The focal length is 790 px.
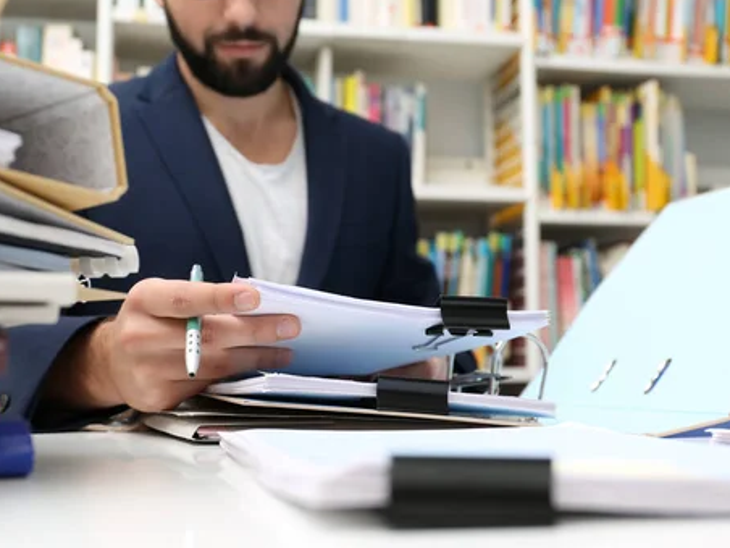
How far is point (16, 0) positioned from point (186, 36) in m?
0.95

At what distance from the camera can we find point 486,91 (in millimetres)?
2516

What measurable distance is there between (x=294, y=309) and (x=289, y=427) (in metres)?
0.10

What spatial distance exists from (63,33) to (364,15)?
793 mm

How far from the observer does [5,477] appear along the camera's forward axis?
43cm

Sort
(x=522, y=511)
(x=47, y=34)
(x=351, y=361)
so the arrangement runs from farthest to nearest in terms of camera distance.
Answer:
(x=47, y=34)
(x=351, y=361)
(x=522, y=511)

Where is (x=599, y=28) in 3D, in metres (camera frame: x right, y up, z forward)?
(0.67, 0.70, 2.28)

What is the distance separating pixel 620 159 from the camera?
2.27 meters

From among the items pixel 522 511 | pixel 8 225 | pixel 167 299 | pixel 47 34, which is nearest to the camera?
pixel 522 511

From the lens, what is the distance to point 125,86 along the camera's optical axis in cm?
150

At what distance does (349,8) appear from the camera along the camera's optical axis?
2.16m

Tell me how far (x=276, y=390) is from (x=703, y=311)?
1.50 ft

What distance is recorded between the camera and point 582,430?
0.55 meters

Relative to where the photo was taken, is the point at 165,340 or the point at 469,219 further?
the point at 469,219

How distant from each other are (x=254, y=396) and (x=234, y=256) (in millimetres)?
737

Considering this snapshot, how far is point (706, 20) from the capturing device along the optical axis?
234 cm

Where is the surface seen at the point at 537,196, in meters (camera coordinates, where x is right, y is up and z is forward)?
(0.47, 0.21, 2.18)

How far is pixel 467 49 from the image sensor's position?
224cm

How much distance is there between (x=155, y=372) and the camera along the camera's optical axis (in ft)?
2.08

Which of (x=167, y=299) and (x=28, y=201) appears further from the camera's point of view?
(x=167, y=299)

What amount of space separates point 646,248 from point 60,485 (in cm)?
81

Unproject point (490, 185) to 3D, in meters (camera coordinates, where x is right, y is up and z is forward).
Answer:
(0.38, 0.27, 2.43)

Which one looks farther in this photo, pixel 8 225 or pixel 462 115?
pixel 462 115
